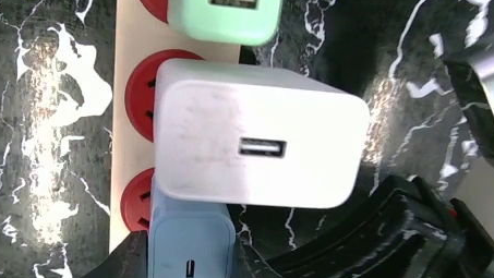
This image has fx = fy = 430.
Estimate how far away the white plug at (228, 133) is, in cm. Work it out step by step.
Actual size ~ 5.3 cm
Edge pixels: (155, 127), (363, 144)
Size in the image = sqrt((363 - 155)**2 + (144 - 127)**2) = 209 px
Distance from the camera = focal length * actual size / size in the image = 430 * 5.3 / 209 = 10.9 cm
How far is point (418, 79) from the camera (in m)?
0.203
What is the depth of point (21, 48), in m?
0.173
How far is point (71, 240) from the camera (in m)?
0.211
